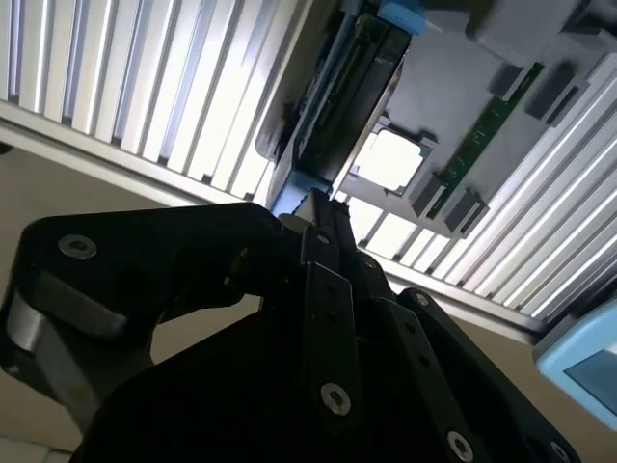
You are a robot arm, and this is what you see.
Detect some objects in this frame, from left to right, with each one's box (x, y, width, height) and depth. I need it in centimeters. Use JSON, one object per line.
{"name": "green circuit board", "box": [428, 64, 116, 155], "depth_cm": 28.4}
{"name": "light blue device", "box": [533, 298, 84, 133], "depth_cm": 40.0}

